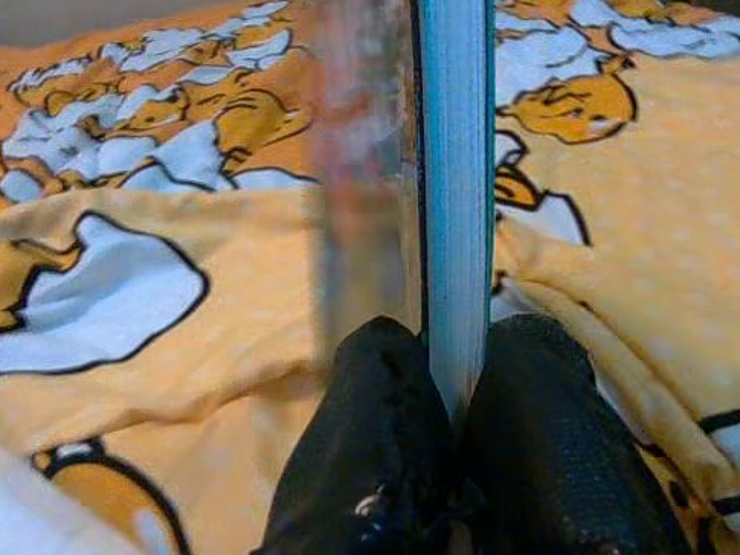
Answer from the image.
When the spot at <118, 293> and the spot at <435, 386> are compared by distance to the camera, the closer is the spot at <435, 386>.
Looking through the camera, the spot at <231, 291> is about 392 mm away.
Along the camera's viewing axis, the spot at <165, 369> is 328 mm out.
The distance between the lens and the spot at <194, 80> is 813 mm.
In this image, the depth of the spot at <533, 177> is roughly 445 mm.
Seen from the camera, the spot at <52, 256> lies at a depth of 398 mm.
